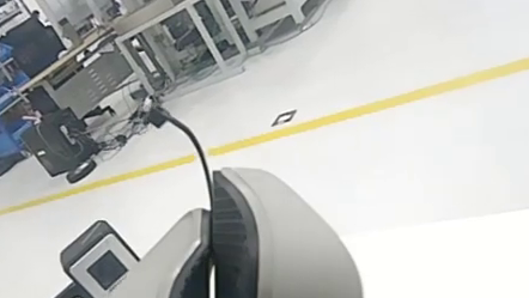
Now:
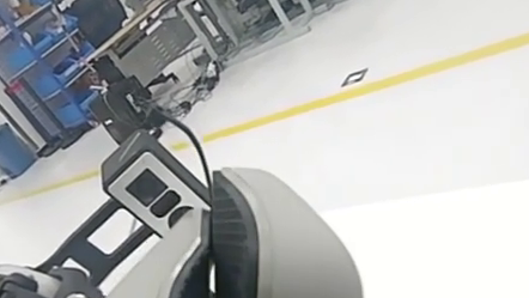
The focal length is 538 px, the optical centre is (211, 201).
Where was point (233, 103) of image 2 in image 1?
[169, 138]
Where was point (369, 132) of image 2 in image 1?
[297, 170]
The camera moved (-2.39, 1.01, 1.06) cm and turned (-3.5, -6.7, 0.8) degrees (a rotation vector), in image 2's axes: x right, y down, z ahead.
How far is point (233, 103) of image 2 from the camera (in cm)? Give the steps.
In image 1: (169, 138)
Lens distortion: small
Corrected for the turn = (169, 138) rotated by (3.5, 6.7, -0.8) degrees = (231, 105)
Disparity in x = 231 - 233 = -2 px, too small to triangulate
Estimated depth ~ 347.1 cm
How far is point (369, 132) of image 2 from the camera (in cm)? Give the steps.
In image 1: (297, 170)
Lens distortion: small
Corrected for the turn = (297, 170) rotated by (3.5, 6.7, -0.8) degrees = (363, 134)
Disparity in x = 363 - 369 = -6 px, too small to triangulate
Estimated depth ~ 220.3 cm
